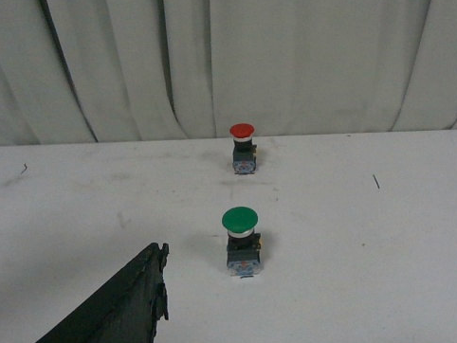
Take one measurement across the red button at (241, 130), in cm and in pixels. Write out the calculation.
Physical size ~ 3.7 cm
Opposite edges: (229, 130), (253, 130)
Size in the image = 253 - 229 = 24 px
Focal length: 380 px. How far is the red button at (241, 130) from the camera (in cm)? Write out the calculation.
Depth = focal length * physical size / size in the image = 380 * 3.7 / 24 = 58.6 cm
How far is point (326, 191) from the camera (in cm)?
56.4
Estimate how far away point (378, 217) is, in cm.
51.3
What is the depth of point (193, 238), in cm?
48.7
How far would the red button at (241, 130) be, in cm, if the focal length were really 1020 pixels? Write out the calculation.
Depth = focal length * physical size / size in the image = 1020 * 3.7 / 24 = 157.2 cm
